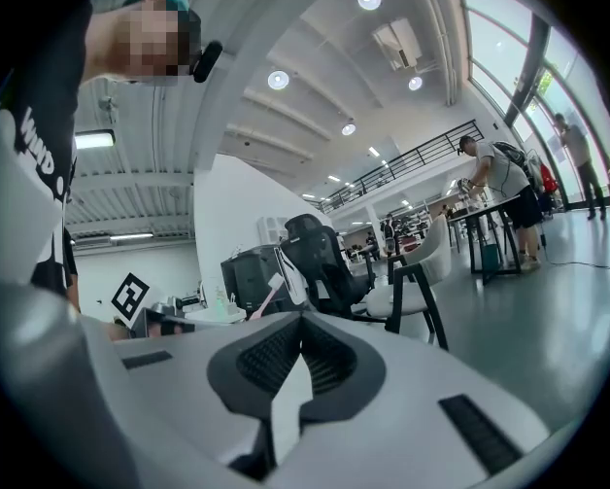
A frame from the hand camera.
- How far apart, point to point, are point [355, 210] and point [242, 256], in meters?
- about 5.24 metres
- How far apart, point to point, are point [398, 174] and point [377, 176], in meters?
- about 0.94 metres
- How far apart, point to point, are point [233, 261] and point [208, 176], in meters?
- about 1.33 metres
- What distance separates point [406, 142] from the camera, in meters?
- about 4.48 metres
- Point [242, 256] is how far from the camera, in meters?
- about 1.60 metres
